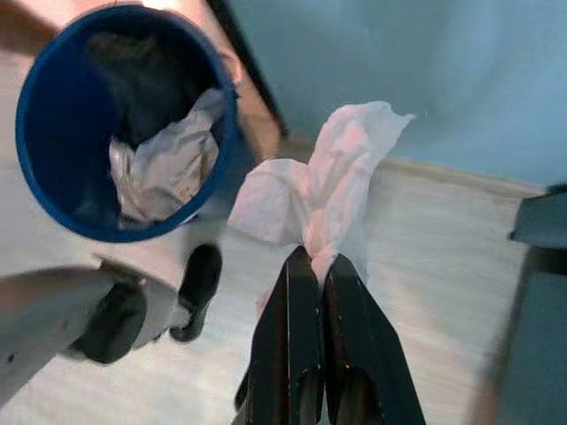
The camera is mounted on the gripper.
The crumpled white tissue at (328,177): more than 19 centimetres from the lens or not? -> No.
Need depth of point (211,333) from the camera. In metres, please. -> 0.64 metres or so.
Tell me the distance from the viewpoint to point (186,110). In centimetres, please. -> Looks like 53 centimetres.
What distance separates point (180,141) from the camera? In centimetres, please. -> Roughly 51 centimetres from the viewpoint.
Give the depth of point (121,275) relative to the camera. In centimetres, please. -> That's 35 centimetres.
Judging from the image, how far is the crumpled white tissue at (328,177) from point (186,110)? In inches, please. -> It comes to 19 inches.
